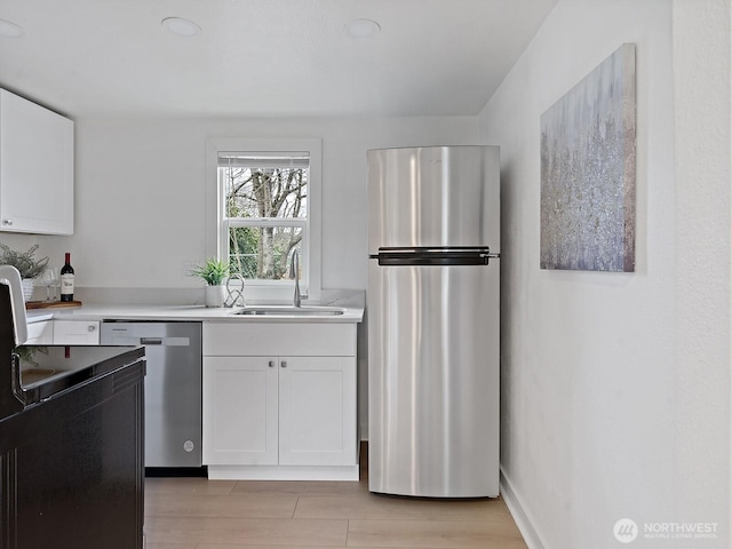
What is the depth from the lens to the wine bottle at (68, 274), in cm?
352.9
